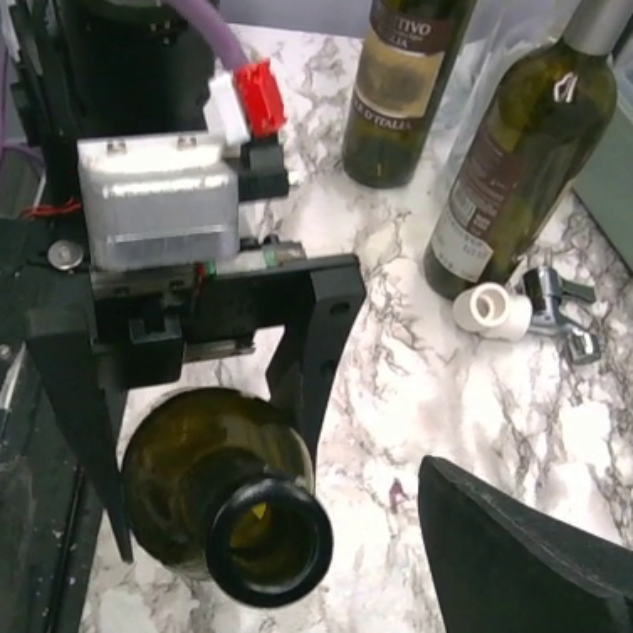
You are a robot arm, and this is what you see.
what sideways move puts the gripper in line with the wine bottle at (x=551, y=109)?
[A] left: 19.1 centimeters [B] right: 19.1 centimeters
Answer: [B] right: 19.1 centimeters
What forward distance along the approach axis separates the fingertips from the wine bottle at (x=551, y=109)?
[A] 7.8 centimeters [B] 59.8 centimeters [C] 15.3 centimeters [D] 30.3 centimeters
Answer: [D] 30.3 centimeters
